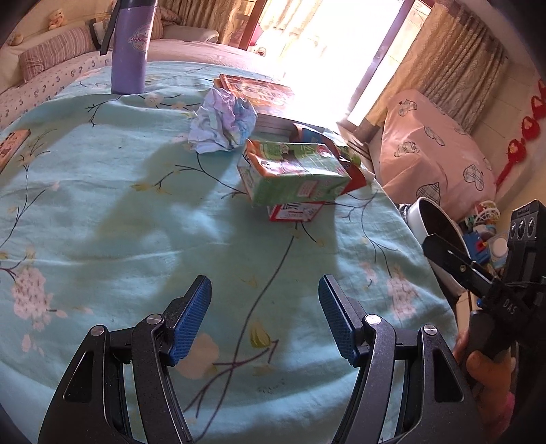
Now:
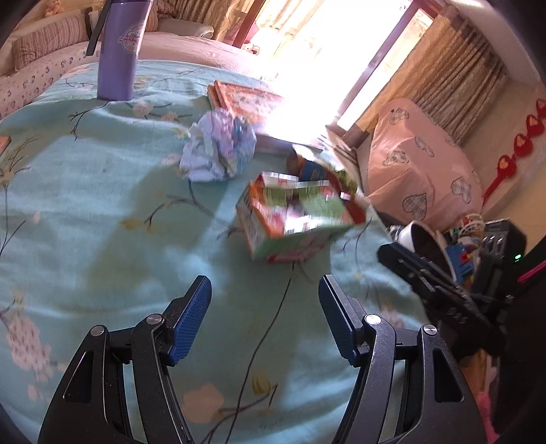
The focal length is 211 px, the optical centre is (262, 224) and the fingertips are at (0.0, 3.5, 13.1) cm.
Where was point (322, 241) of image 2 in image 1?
[322, 195]
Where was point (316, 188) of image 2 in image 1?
[311, 147]
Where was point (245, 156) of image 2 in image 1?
[247, 129]
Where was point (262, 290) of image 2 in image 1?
[264, 244]
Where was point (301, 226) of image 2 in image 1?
[296, 173]
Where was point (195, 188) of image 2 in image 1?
[202, 158]
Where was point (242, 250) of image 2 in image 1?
[245, 208]
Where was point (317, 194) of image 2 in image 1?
[313, 153]
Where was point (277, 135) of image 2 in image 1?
[279, 115]
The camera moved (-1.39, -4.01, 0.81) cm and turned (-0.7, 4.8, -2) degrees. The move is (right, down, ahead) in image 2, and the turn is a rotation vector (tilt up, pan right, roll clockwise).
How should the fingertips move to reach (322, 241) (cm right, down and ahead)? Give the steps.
Same point in image 1: (322, 195)
Lens distortion: small
Without the rotation = (322, 195) rotated by (0.7, -4.8, 2) degrees = (304, 195)
Parallax in y = 195 − 241 = -46 px
Pixels from centre = 195 − 224 = -29 px
Depth = (focal length × move down − pixels from centre × move ahead) ÷ parallax = (211 × (-4.01) − (-29) × 0.81) ÷ (-46) = (-846.11 − (-23.49)) ÷ (-46) = -822.62 ÷ (-46) = 17.9 cm
Right of the camera = (x − centre x) × depth ÷ focal length = (322 − 262) × 17.9 ÷ 211 = 5.1 cm
Down from the camera = (y − centre y) × depth ÷ focal length = (241 − 224) × 17.9 ÷ 211 = 1.4 cm
Offset = (right, down, depth) − fingertips = (5.1, 1.4, 17.9) − (0.0, 3.5, 13.1) = (5.1, -2.1, 4.8) cm
Between the fingers? no
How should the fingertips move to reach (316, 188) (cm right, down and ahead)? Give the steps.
Same point in image 1: (311, 147)
Lens distortion: too large to triangulate
Depth ≈ 17.4 cm
Right of the camera = (x − centre x) × depth ÷ focal length = (316 − 262) × 17.4 ÷ 211 = 4.5 cm
Down from the camera = (y − centre y) × depth ÷ focal length = (188 − 224) × 17.4 ÷ 211 = -3.0 cm
Offset = (right, down, depth) − fingertips = (4.5, -3.0, 17.4) − (0.0, 3.5, 13.1) = (4.5, -6.5, 4.3) cm
Between the fingers? no
